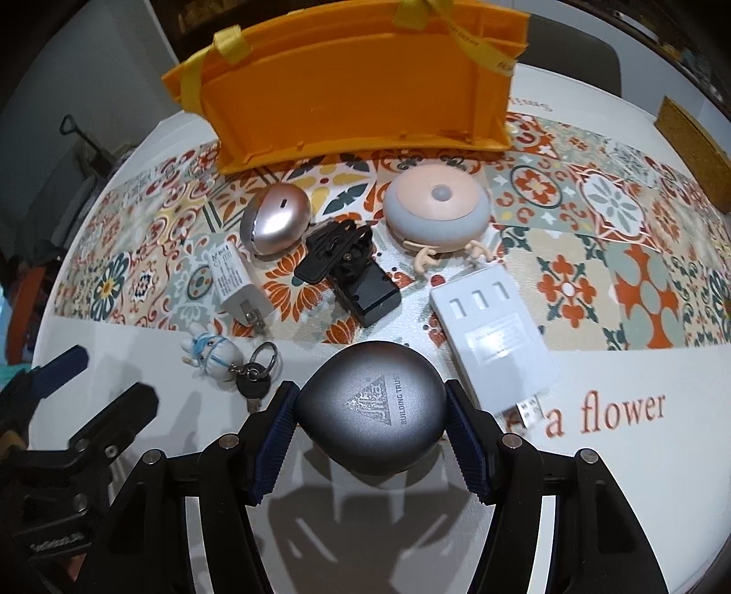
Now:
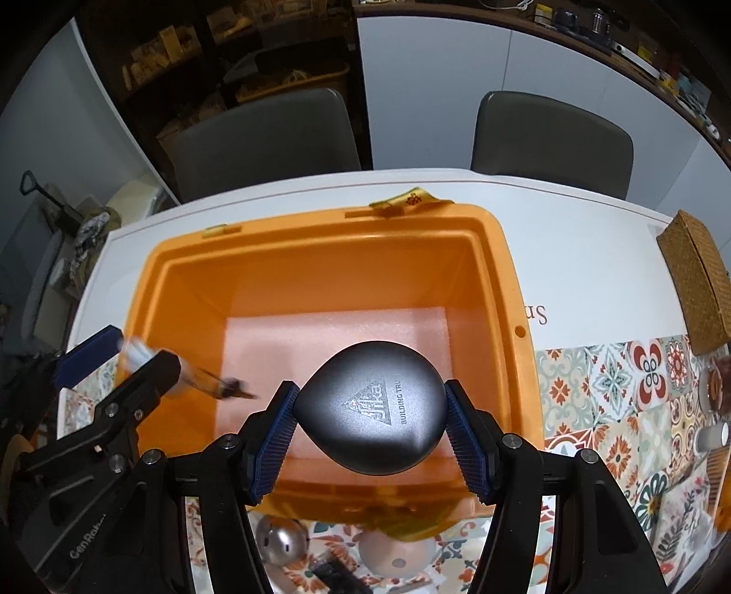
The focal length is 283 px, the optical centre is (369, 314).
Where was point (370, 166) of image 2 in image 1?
hidden
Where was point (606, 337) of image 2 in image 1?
[612, 136]
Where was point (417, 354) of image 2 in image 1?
on the gripper
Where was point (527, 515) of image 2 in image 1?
on the gripper
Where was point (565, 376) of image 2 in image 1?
[579, 138]
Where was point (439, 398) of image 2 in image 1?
on the gripper
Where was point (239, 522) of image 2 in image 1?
on the gripper
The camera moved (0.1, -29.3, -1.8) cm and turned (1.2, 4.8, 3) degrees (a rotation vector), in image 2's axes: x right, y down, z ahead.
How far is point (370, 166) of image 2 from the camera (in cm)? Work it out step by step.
In image 1: hidden, so can't triangulate
Depth by eye ≈ 82.8 cm
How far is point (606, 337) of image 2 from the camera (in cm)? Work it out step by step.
In image 1: (612, 136)
Lens distortion: too large to triangulate
Depth by eye ≈ 27.1 cm
